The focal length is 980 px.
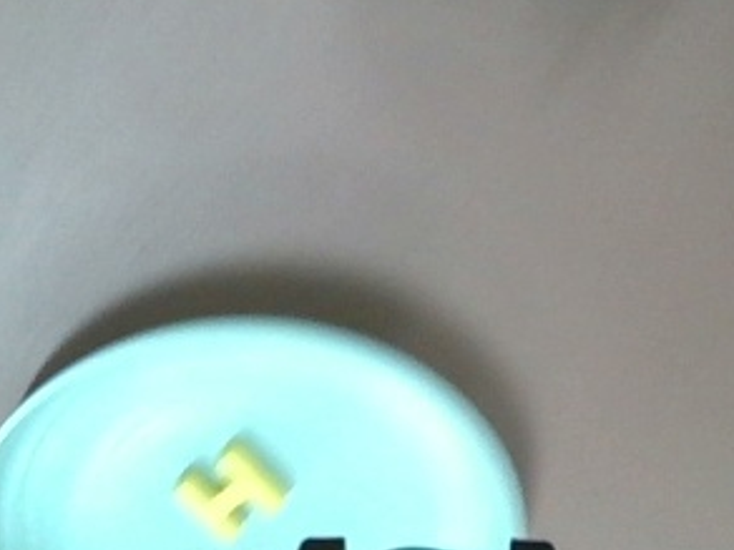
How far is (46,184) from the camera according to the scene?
0.331 m

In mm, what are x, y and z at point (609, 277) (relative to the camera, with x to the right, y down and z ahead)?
(89, 1, 348)

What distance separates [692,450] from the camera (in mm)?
380

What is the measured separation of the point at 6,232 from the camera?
337 mm

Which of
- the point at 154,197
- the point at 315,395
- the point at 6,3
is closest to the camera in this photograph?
the point at 6,3

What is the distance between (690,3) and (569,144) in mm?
61

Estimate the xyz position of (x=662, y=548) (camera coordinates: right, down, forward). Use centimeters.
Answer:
(12.4, 11.5, 39.9)

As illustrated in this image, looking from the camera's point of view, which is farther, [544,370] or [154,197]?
[544,370]

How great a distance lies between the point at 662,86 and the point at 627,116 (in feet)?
0.051

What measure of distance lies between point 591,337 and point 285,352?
112mm

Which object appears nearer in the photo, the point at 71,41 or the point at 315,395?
the point at 71,41

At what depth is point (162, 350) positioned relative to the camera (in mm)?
344

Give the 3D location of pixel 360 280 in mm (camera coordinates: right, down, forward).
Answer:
(-1, 2, 346)

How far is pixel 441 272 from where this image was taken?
346 mm

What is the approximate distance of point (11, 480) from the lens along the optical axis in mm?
360

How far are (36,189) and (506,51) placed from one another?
160mm

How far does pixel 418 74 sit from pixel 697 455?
19.2 centimetres

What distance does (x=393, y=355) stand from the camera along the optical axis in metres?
0.334

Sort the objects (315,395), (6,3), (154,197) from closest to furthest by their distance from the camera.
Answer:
(6,3) → (154,197) → (315,395)

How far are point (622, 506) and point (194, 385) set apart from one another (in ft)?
0.579

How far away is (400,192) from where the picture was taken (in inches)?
13.13

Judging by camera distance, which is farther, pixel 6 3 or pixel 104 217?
pixel 104 217

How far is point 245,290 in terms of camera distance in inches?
13.66
